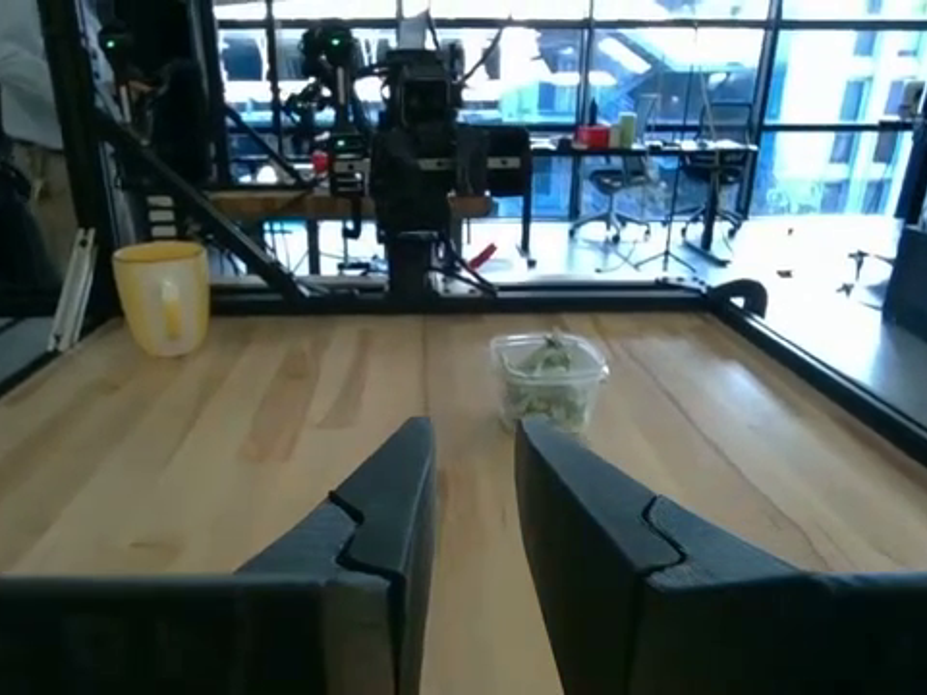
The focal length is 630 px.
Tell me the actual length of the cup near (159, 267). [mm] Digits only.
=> 117
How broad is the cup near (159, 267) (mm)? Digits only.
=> 79
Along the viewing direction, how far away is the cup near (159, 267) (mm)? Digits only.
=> 586
